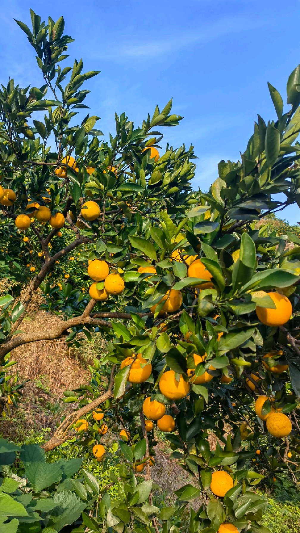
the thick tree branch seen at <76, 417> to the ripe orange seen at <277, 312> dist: 0.8 m
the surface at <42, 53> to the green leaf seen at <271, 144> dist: 1.2 m
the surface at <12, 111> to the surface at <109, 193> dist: 0.6 m
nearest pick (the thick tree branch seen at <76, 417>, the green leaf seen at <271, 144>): the green leaf
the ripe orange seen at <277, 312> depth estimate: 0.8 m
